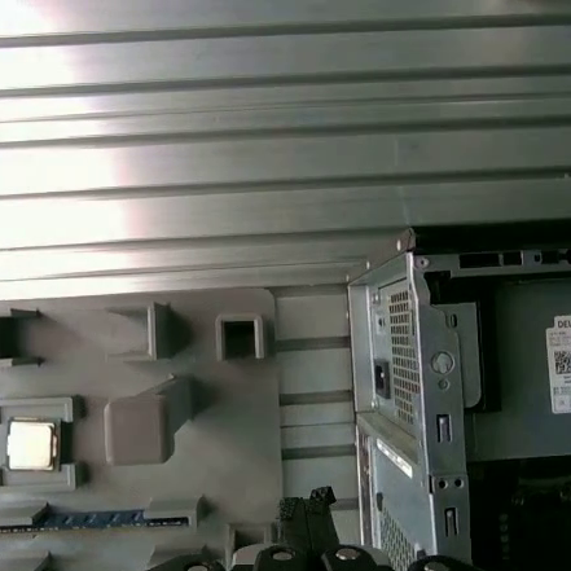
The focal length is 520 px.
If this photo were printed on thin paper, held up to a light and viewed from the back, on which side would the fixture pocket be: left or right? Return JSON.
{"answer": "right"}

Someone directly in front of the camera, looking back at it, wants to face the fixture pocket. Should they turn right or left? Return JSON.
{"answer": "right"}

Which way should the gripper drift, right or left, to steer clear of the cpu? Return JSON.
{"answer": "right"}

